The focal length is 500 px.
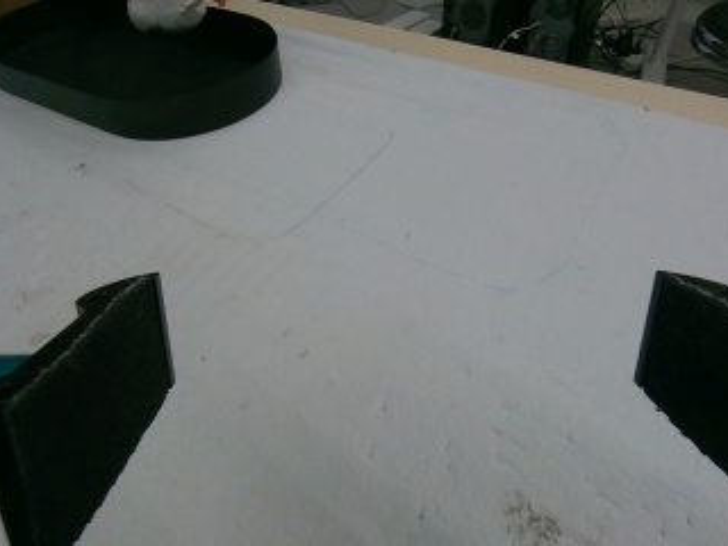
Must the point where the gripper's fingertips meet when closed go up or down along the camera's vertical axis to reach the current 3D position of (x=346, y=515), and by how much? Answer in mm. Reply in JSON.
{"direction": "down", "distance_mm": 76}

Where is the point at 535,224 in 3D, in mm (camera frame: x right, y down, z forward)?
(90, -26, 262)

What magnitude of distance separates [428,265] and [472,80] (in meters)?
0.195

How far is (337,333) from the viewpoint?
8.66 inches

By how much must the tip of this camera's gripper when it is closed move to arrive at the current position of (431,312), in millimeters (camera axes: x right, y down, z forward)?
(25, 12, 113)

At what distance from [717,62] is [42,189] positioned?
988mm

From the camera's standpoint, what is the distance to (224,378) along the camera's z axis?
0.676ft

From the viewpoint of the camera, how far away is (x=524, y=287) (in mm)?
232

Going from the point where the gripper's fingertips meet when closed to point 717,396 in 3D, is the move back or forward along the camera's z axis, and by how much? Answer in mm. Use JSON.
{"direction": "back", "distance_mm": 36}

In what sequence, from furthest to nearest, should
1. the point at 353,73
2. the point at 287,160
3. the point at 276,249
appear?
1. the point at 353,73
2. the point at 287,160
3. the point at 276,249

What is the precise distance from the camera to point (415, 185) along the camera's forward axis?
0.290m

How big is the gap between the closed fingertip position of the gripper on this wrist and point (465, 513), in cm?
9.7

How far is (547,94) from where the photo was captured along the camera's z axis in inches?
13.88

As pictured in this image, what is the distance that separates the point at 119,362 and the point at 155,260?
199 millimetres

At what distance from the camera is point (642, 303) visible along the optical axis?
223 mm

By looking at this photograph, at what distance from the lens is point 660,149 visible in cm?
30.2

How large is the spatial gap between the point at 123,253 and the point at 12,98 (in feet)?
0.822

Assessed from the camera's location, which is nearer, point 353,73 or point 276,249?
point 276,249

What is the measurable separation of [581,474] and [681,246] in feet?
0.451

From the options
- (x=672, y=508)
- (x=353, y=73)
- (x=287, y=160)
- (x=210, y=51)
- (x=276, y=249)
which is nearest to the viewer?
(x=672, y=508)

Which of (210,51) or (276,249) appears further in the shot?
(210,51)

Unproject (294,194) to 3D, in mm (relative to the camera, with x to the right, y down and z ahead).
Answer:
(-41, -46, 289)

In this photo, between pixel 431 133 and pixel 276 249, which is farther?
pixel 431 133

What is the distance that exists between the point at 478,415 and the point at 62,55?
0.491 m

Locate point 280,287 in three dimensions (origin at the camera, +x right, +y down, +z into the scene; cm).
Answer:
(-4.0, 0.7, 23.9)

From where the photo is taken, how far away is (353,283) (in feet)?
0.785

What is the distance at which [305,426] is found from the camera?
190mm
